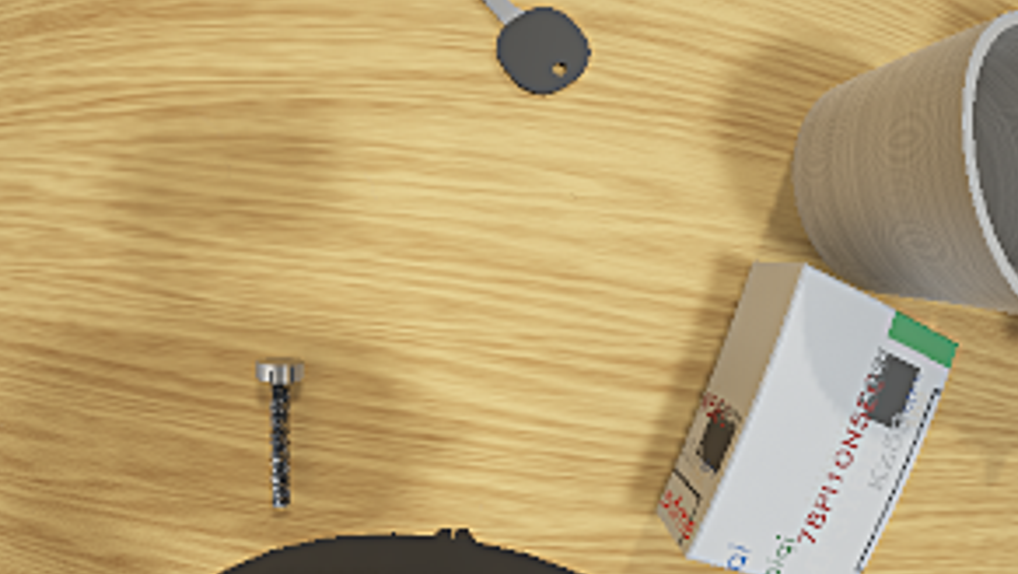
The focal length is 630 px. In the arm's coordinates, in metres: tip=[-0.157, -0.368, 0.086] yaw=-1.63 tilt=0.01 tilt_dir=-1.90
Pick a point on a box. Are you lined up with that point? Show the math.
Box: at (806, 432)
Going straight down, the gripper lands at: (461, 472)
Offset right in the picture ≈ 0.093 m
Offset up in the picture ≈ 0.020 m
Picture right, in the arm's axes = (cos(yaw), sin(yaw)) = (cos(-1.63), sin(-1.63)) = (-0.059, -0.998)
Picture up, in the arm's axes = (-sin(yaw), cos(yaw)) = (0.998, -0.059)
Move = offset right · picture right + offset up · picture up = 0.093 · (-0.059, -0.998) + 0.020 · (0.998, -0.059) = (0.014, -0.094) m
New position = tip + move = (-0.157, -0.368) + (0.014, -0.094) = (-0.143, -0.462) m
Length of the move = √(0.014² + (-0.094)²) = 0.095 m
Lined up (within 0.02 m)? 0.095 ≥ 0.02, so no
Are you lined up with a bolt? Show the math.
Bolt: at (281, 411)
Going straight down, the gripper lands at: (461, 472)
Offset right in the picture ≈ -0.051 m
Offset up in the picture ≈ 0.022 m
Picture right, in the arm's axes = (cos(yaw), sin(yaw)) = (cos(-1.63), sin(-1.63)) = (-0.059, -0.998)
Picture up, in the arm's axes = (-sin(yaw), cos(yaw)) = (0.998, -0.059)
Move = offset right · picture right + offset up · picture up = -0.051 · (-0.059, -0.998) + 0.022 · (0.998, -0.059) = (0.025, 0.050) m
New position = tip + move = (-0.157, -0.368) + (0.025, 0.050) = (-0.132, -0.318) m
Length of the move = √(0.025² + 0.050²) = 0.056 m
Lined up (within 0.02 m)? 0.056 ≥ 0.02, so no
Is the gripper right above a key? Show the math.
Key: at (526, 33)
Going straight down, the gripper lands at: (461, 472)
Offset right in the picture ≈ 0.021 m
Offset up in the picture ≈ 0.129 m
Picture right, in the arm's axes = (cos(yaw), sin(yaw)) = (cos(-1.63), sin(-1.63)) = (-0.059, -0.998)
Picture up, in the arm's axes = (-sin(yaw), cos(yaw)) = (0.998, -0.059)
Move = offset right · picture right + offset up · picture up = 0.021 · (-0.059, -0.998) + 0.129 · (0.998, -0.059) = (0.128, -0.029) m
New position = tip + move = (-0.157, -0.368) + (0.128, -0.029) = (-0.029, -0.397) m
Length of the move = √(0.128² + (-0.029)²) = 0.131 m
Lined up (within 0.02 m)? 0.131 ≥ 0.02, so no
